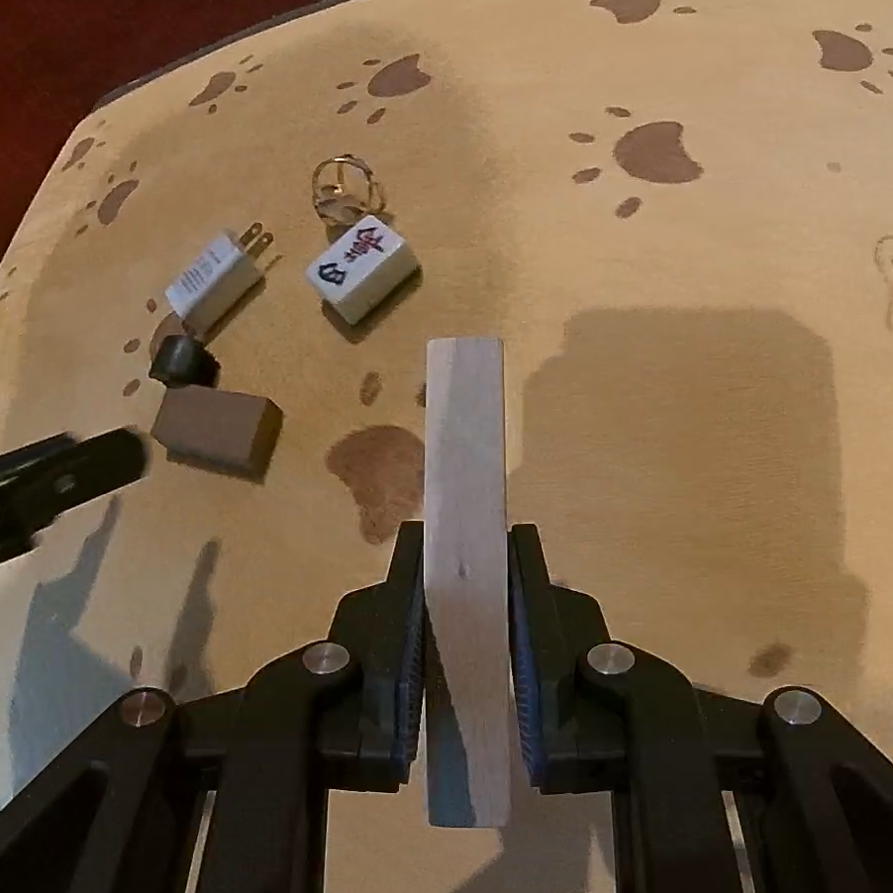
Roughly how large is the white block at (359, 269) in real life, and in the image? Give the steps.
True span ≈ 3.9 cm
Opposite edges: (325, 300), (398, 236)
Apparent span = √((398 - 325)² + (300 - 236)²) = 97 px
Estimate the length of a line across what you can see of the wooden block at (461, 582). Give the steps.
True span ≈ 1.4 cm
Opposite edges: (424, 583), (507, 581)
Apparent span = √((507 - 424)² + (583 - 581)²) = 83 px
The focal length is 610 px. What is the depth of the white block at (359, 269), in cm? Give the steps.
Distance from the camera = focal length · true span / apparent span = 610 · 3.9 / 97 = 24.5 cm
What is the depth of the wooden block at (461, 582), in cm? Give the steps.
Distance from the camera = focal length · true span / apparent span = 610 · 1.4 / 83 = 10.3 cm
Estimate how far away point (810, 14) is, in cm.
27.2
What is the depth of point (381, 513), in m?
0.211
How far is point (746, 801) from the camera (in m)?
0.062
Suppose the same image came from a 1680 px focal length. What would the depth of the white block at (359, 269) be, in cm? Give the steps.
Distance from the camera = focal length · true span / apparent span = 1680 · 3.9 / 97 = 67.5 cm
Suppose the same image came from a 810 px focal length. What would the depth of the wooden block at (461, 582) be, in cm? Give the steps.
Distance from the camera = focal length · true span / apparent span = 810 · 1.4 / 83 = 13.7 cm
